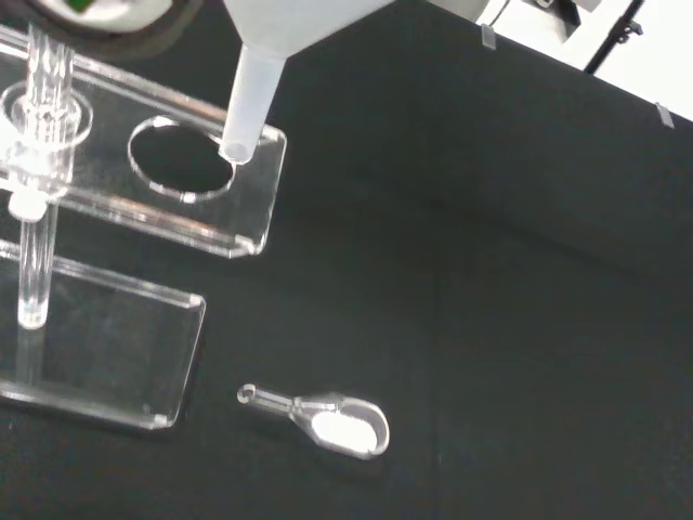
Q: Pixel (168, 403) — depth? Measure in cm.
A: It's roughly 41.9 centimetres from the lens.
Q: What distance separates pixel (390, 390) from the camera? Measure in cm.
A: Somewhere near 49.2 centimetres.
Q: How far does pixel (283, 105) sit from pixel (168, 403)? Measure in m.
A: Estimated: 0.312 metres.
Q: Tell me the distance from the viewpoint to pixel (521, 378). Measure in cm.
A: It's about 55.0 centimetres away.
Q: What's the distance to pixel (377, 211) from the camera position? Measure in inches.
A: 23.3 inches from the camera.
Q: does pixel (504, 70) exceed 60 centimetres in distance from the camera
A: yes
